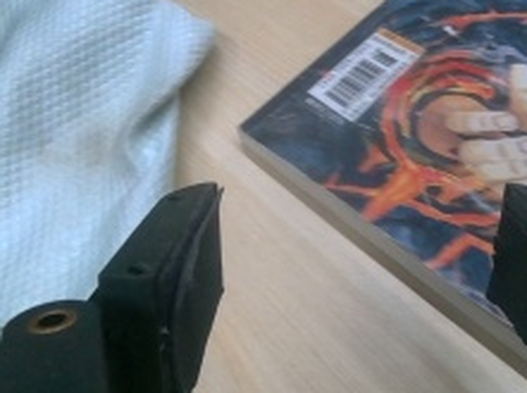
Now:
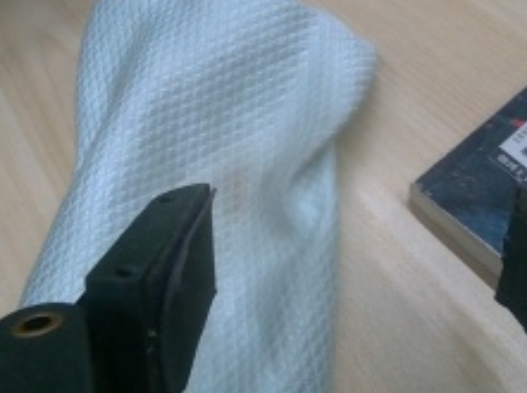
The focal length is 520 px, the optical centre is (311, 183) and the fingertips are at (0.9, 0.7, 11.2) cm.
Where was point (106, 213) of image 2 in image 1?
out of view
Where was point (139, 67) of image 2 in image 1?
[6, 52]
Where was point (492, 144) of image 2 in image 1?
[302, 90]
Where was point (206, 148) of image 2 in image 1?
[70, 115]
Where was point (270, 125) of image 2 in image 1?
[124, 92]
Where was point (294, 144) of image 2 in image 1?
[140, 104]
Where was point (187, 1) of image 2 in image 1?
out of view
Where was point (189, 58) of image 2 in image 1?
[48, 41]
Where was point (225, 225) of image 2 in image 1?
[87, 175]
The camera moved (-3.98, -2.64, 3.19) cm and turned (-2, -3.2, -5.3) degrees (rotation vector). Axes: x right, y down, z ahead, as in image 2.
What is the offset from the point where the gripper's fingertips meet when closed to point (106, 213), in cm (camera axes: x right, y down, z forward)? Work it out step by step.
Match in image 1: out of view, so can't triangulate
Depth ≈ 13.3 cm
Right of the camera = (x - centre x) * depth / focal length = (106 - 311) * 13.3 / 520 = -5.2 cm
Down from the camera = (y - centre y) * depth / focal length = (213 - 183) * 13.3 / 520 = 0.8 cm
Offset = (right, down, depth) - fingertips = (-5.2, 0.8, 13.3) - (0.9, 0.7, 11.2) = (-6.1, 0.1, 2.1) cm
Between the fingers? no
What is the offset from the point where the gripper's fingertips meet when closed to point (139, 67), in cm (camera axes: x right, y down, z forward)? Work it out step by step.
Match in image 1: (6, 52)
Lens distortion: small
With the camera's turn undone = (6, 52) rotated by (2, 3.2, 5.3) degrees = (55, 11)
Disparity in x = 55 - 139 = -84 px
Pixels from centre = 55 - 311 = -256 px
Depth = (focal length * move right - pixels from centre * move ahead) / disparity = (520 * (-3.98) - (-256) * 3.19) / (-84) = (-2069.6 - (-816.64)) / (-84) = -1252.96 / (-84) = 14.9 cm
Right of the camera = (x - centre x) * depth / focal length = (139 - 311) * 14.9 / 520 = -4.9 cm
Down from the camera = (y - centre y) * depth / focal length = (67 - 183) * 14.9 / 520 = -3.3 cm
Offset = (right, down, depth) - fingertips = (-4.9, -3.3, 14.9) - (0.9, 0.7, 11.2) = (-5.8, -4.0, 3.7) cm
Between the fingers? no
